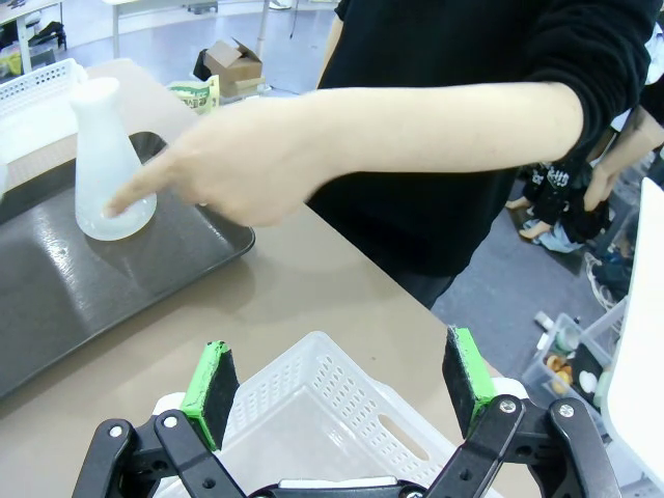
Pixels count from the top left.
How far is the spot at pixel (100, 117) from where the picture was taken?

28.5 cm

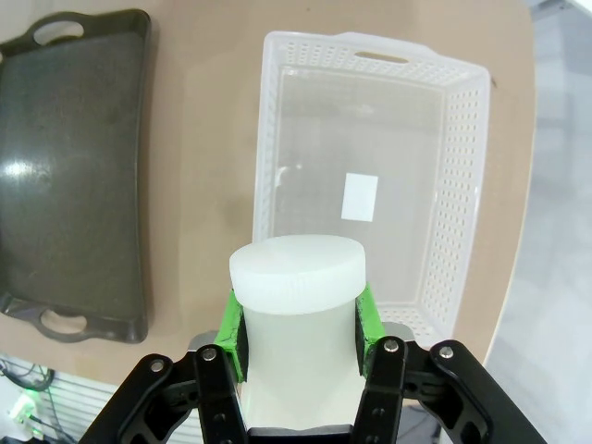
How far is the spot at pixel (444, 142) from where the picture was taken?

34.7 cm

